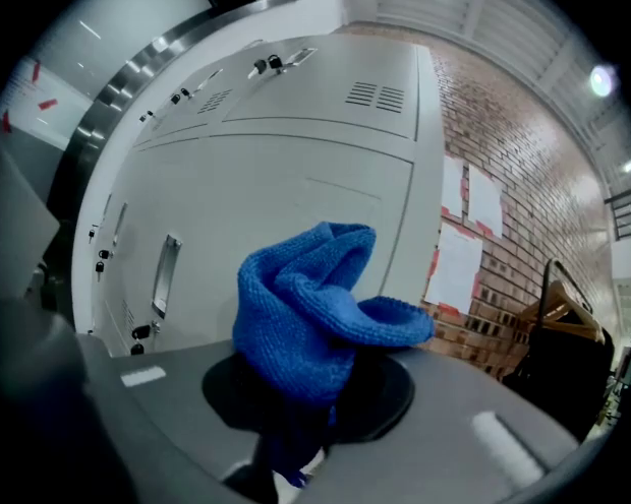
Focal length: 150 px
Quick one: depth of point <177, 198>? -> 6.1 in
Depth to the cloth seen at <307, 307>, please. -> 2.6 in
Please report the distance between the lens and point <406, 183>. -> 4.3 in
